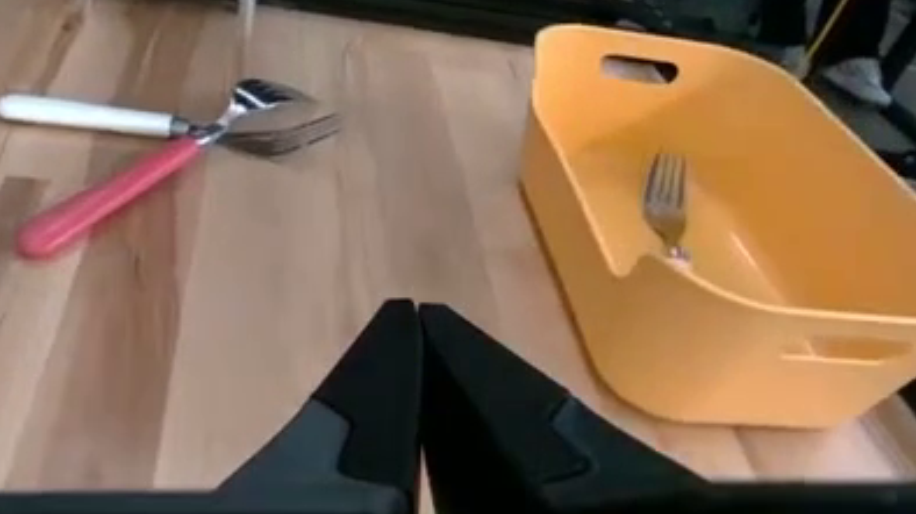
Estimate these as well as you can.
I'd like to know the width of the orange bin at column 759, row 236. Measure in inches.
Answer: My estimate is 8.2 inches.
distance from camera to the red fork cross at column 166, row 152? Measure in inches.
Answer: Roughly 14.1 inches from the viewpoint.
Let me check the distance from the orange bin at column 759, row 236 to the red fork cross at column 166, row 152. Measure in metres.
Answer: I get 0.302 metres.
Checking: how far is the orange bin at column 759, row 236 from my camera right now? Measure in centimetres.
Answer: I'd estimate 38.8 centimetres.
